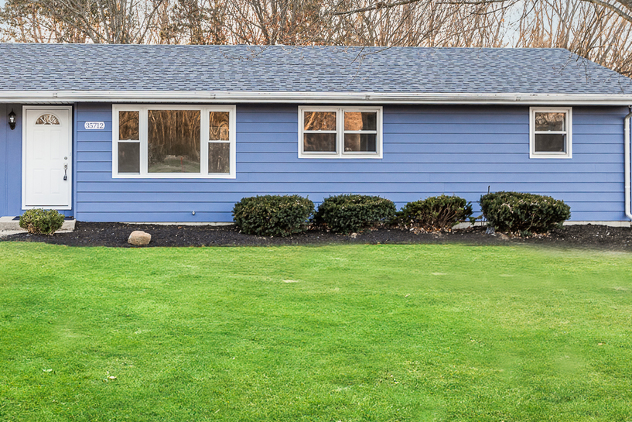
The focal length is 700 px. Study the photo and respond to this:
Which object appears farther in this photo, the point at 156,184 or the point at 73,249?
the point at 156,184

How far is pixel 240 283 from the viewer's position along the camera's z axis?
26.5 ft

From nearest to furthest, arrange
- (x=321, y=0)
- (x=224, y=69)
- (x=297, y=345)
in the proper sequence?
(x=297, y=345) < (x=224, y=69) < (x=321, y=0)

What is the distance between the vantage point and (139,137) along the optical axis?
44.8 feet

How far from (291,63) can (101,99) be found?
4.58 m

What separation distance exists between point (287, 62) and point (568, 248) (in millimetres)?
7065

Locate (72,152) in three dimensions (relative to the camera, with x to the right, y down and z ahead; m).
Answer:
(-4.89, -1.16, 13.59)

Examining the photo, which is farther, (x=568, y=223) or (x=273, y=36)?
(x=273, y=36)

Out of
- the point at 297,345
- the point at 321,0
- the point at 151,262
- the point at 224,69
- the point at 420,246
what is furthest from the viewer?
the point at 321,0

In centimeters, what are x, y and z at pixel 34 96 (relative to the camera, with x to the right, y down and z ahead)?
(-536, -216, 1269)

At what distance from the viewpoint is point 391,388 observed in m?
4.64

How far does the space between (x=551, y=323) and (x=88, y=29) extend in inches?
872

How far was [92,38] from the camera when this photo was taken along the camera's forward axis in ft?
81.3

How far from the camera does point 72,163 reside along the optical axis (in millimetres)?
13566

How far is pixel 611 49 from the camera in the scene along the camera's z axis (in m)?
28.9

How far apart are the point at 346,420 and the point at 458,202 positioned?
1017 cm

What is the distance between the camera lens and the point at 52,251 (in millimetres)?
10124

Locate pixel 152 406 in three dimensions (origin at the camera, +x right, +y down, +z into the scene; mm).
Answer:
(-952, 1128, 4104)

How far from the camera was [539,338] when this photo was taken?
6059 millimetres

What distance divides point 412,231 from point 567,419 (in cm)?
940

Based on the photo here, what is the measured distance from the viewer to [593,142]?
15235 mm

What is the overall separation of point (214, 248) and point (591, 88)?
8.51m

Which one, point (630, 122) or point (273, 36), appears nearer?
point (630, 122)
